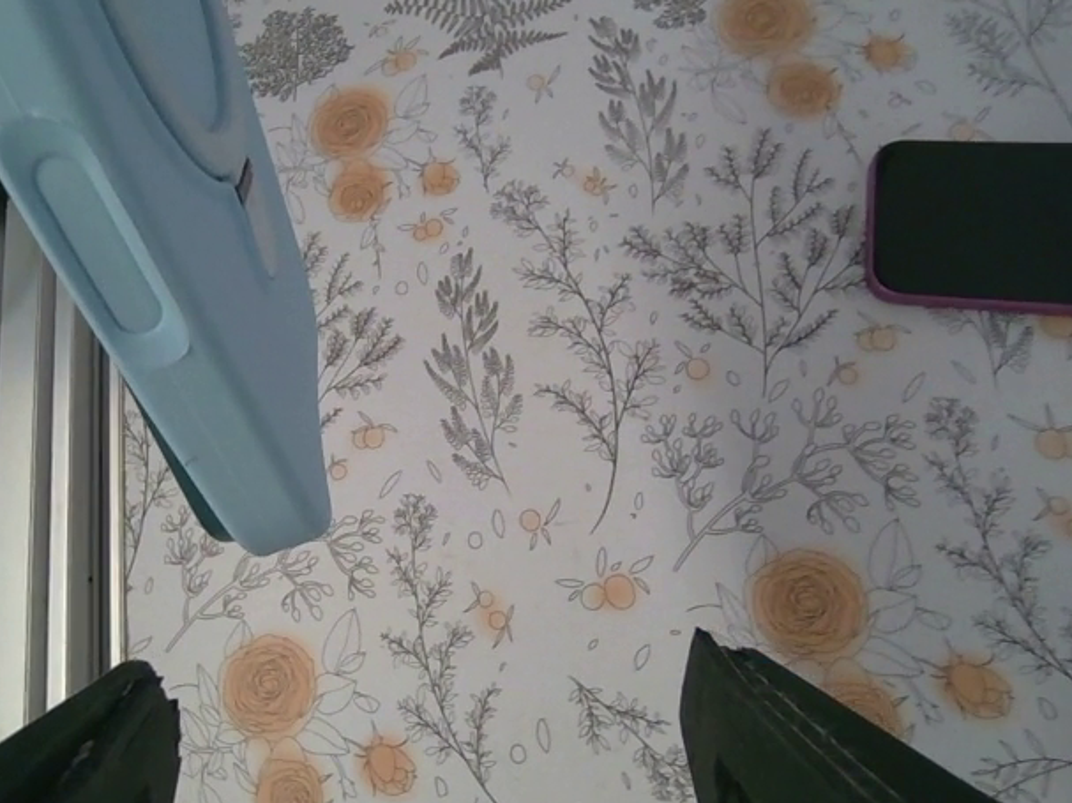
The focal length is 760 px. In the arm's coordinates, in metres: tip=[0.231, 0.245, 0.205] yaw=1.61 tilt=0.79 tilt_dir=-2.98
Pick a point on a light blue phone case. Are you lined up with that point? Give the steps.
Light blue phone case: at (98, 83)
Going straight down, the gripper lands at: (516, 696)
Error right in the image: about -0.024 m
Error up in the image: about 0.053 m
Image right, in the arm's axes = (cos(yaw), sin(yaw)) = (cos(1.61), sin(1.61)) = (-0.039, 0.999)
Image up, in the arm's axes = (-sin(yaw), cos(yaw)) = (-0.999, -0.039)
Move = error right * image right + error up * image up = -0.024 * (-0.039, 0.999) + 0.053 * (-0.999, -0.039) = (-0.052, -0.026) m
Target = tip + move = (0.231, 0.245) + (-0.052, -0.026) = (0.179, 0.219) m
Length of the move = sqrt((-0.052)^2 + (-0.026)^2) = 0.058 m
Lined up (within 0.02 m)? 0.058 >= 0.02, so no
